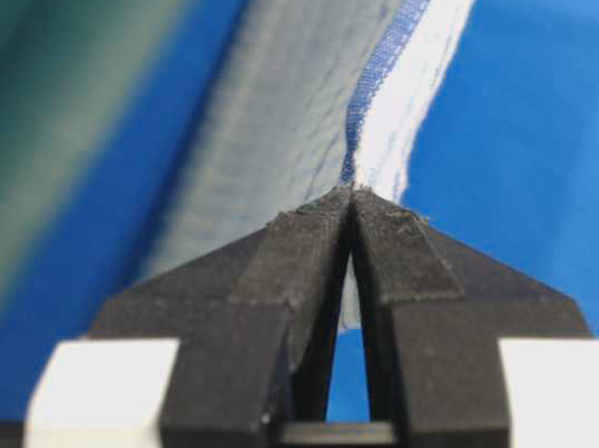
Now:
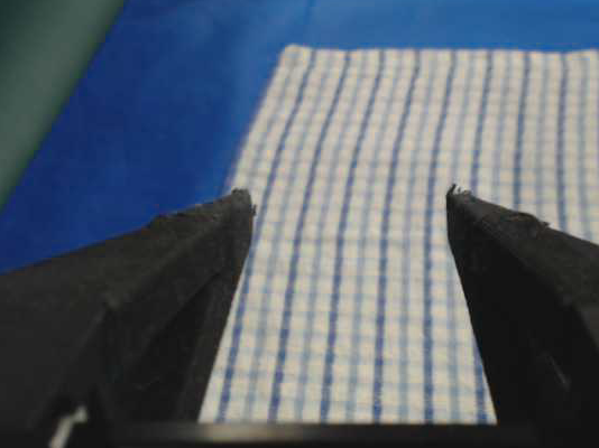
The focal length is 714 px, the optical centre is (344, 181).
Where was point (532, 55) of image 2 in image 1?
out of view
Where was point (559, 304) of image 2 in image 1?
on the gripper
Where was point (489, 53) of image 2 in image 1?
out of view
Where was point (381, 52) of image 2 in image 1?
out of view
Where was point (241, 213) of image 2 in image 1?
on the gripper
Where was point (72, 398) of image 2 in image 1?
on the gripper
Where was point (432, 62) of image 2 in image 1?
out of view
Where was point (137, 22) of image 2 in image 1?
out of view
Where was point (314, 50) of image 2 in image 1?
out of view
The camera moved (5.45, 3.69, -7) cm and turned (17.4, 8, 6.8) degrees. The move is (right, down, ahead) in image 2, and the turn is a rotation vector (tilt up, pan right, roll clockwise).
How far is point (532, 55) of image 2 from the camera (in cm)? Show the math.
Same point in image 1: out of view, so can't triangulate
Depth ≈ 54.0 cm
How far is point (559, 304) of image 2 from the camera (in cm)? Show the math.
Same point in image 1: it moves with the camera, so can't triangulate
Depth ≈ 9.6 cm
